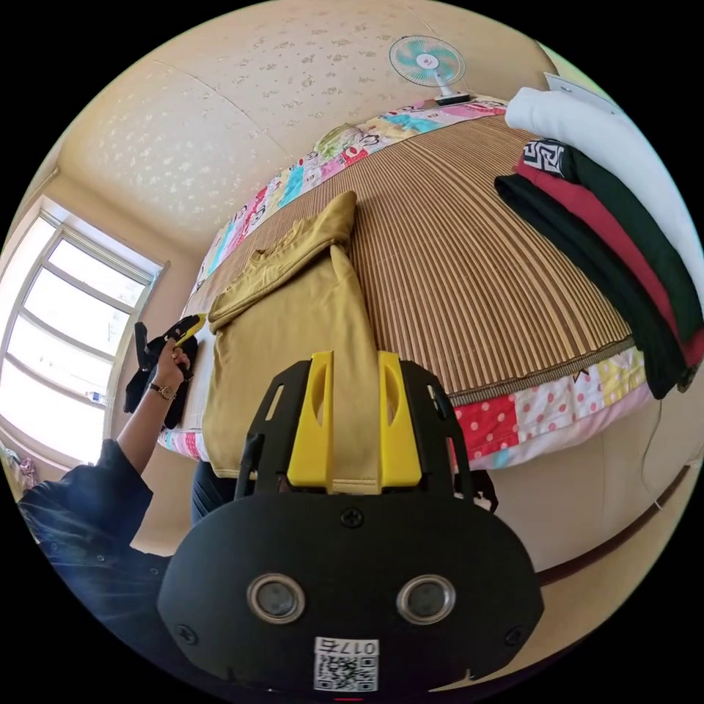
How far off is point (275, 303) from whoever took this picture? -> The depth is 45.6 centimetres.
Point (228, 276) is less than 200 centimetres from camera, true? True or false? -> True.
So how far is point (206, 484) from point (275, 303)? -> Close to 59.6 centimetres.
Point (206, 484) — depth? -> Maybe 48.5 centimetres.
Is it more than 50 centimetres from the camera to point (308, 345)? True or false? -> False.
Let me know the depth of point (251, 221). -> It's 95.4 centimetres away.
